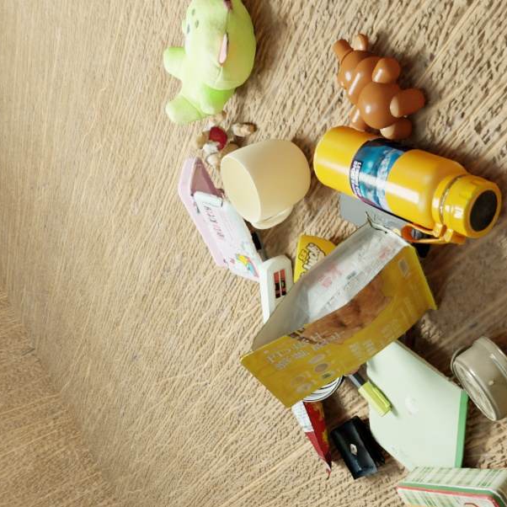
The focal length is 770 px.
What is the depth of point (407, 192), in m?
0.82
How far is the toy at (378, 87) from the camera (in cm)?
86.0
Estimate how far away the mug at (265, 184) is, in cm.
104.8
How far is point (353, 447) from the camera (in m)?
1.20
